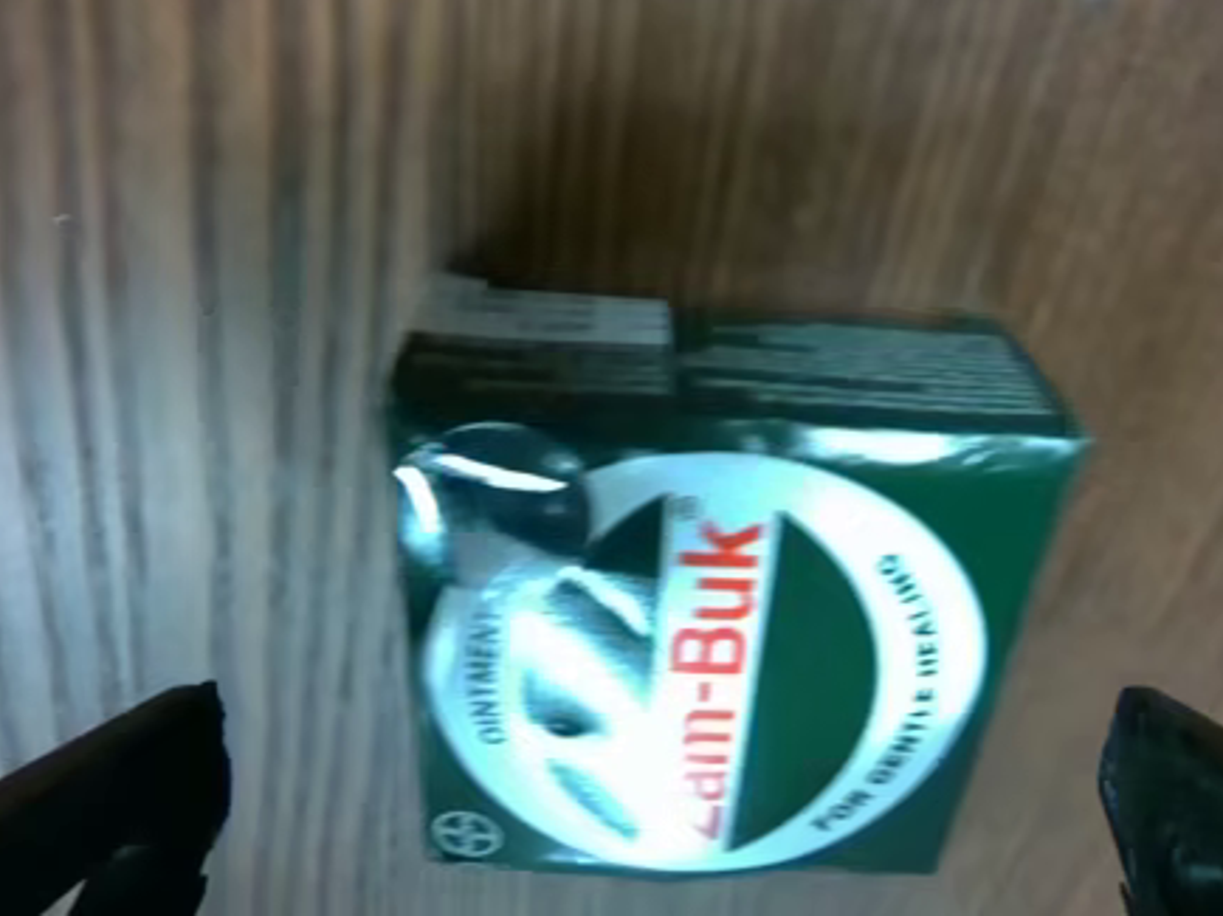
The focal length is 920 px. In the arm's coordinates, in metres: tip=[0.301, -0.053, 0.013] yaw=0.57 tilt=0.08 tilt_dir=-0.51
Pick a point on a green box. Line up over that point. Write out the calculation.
Green box: pixel (734, 497)
Spot straight below the gripper: (660, 734)
Error right in the picture ≈ 0.006 m
Error up in the picture ≈ 0.030 m
Picture right, in the arm's axes = (cos(yaw), sin(yaw)) = (cos(0.57), sin(0.57)) = (0.842, 0.540)
Picture up, in the arm's axes = (-sin(yaw), cos(yaw)) = (-0.540, 0.842)
Move = error right * picture right + error up * picture up = 0.006 * (0.842, 0.540) + 0.030 * (-0.540, 0.842) = (-0.011, 0.028) m
Target = tip + move = (0.301, -0.053) + (-0.011, 0.028) = (0.290, -0.025) m
Distance to move = sqrt((-0.011)^2 + 0.028^2) = 0.030 m
Already lined up (within 0.02 m)? 0.030 >= 0.02, so no
